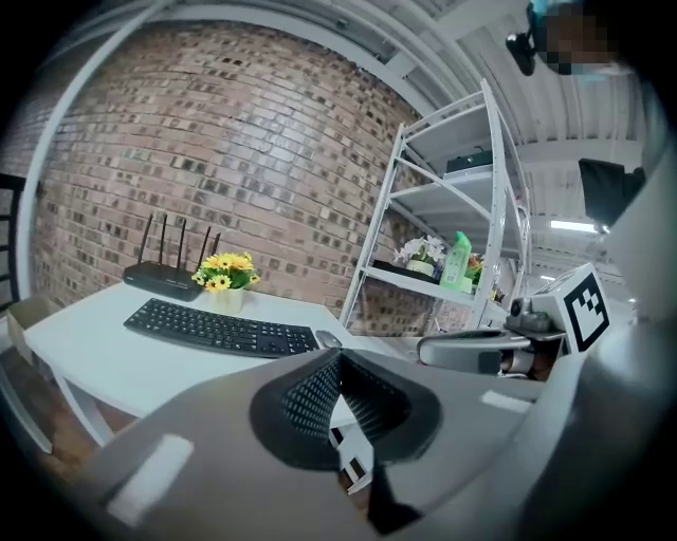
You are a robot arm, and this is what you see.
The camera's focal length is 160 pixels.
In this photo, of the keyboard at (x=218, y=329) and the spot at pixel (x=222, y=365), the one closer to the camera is the spot at pixel (x=222, y=365).
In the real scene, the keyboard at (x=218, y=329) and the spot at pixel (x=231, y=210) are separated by 50.3cm, point to point.
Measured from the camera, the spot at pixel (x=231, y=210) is 57.0cm away.
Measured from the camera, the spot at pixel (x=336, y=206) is 76.1cm away.
